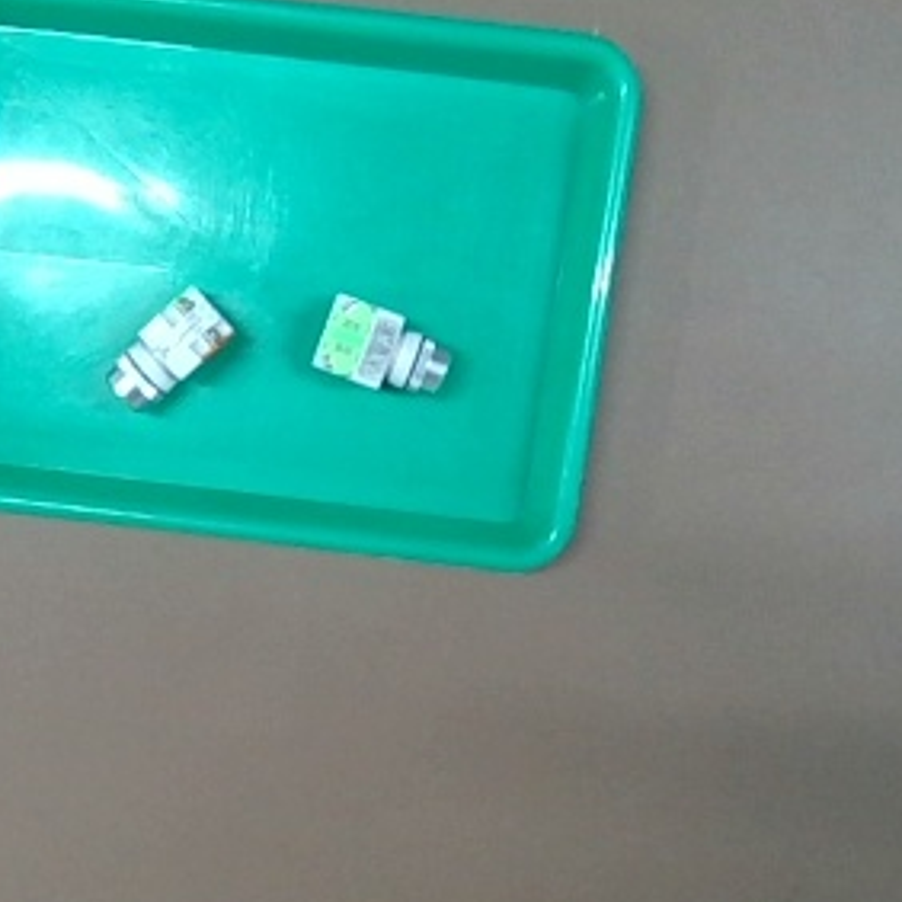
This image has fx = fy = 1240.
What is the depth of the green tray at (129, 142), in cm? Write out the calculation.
Physical size ~ 25.0 cm
Edges: (229, 534), (288, 3)
Apparent size = sqrt((288 - 229)**2 + (534 - 3)**2) = 534 px
Depth = focal length * physical size / apparent size = 1240 * 25.0 / 534 = 58.1 cm
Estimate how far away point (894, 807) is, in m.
0.65
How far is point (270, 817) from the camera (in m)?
0.66
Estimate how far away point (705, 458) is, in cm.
62.3
